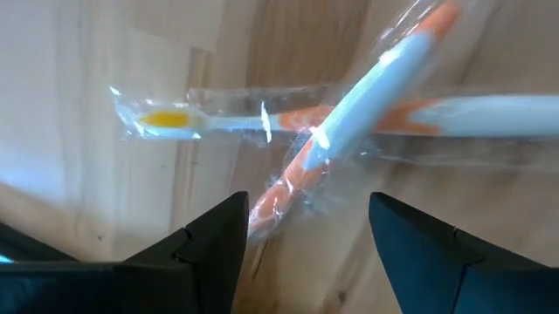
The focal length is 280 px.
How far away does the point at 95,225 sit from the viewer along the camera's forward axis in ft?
0.58

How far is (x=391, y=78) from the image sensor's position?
0.10 metres

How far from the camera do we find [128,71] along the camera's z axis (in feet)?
0.44

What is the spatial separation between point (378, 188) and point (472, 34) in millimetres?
65

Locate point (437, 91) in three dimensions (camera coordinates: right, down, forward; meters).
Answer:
(0.057, -0.025, 0.103)

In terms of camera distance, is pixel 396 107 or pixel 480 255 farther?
pixel 396 107

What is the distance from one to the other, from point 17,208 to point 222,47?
7.63 inches

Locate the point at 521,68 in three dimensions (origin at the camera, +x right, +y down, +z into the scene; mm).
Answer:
(81, -31, 94)

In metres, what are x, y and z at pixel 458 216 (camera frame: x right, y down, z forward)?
(0.073, 0.024, 0.116)

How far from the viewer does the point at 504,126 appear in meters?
0.10

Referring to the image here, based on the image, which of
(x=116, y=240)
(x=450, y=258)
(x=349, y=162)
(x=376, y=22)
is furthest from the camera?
(x=116, y=240)

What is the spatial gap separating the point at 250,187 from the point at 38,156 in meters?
0.14

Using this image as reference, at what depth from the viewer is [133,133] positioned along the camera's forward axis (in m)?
0.15

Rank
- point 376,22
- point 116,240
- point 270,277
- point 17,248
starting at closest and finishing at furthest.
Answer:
point 376,22
point 270,277
point 116,240
point 17,248

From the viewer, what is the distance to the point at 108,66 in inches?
5.37

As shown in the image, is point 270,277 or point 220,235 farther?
point 270,277

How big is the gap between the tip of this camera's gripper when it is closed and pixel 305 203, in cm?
2.5

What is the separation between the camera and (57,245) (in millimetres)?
196

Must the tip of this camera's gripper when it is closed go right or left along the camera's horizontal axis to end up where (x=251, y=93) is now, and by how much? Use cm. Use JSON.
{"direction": "left", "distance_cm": 2.3}

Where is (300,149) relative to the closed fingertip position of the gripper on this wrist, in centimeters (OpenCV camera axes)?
(-0.2, -2.3, 1.4)

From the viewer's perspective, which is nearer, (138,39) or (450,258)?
(450,258)

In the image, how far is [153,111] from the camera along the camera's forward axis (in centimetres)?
13.8

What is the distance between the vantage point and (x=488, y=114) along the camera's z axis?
0.322ft

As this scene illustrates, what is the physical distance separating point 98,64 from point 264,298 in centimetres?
15.1

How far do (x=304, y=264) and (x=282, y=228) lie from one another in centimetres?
2.3

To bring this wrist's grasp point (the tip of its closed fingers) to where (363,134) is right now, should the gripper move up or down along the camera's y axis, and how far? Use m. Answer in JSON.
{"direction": "up", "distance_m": 0.029}

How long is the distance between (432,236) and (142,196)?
14.7 centimetres
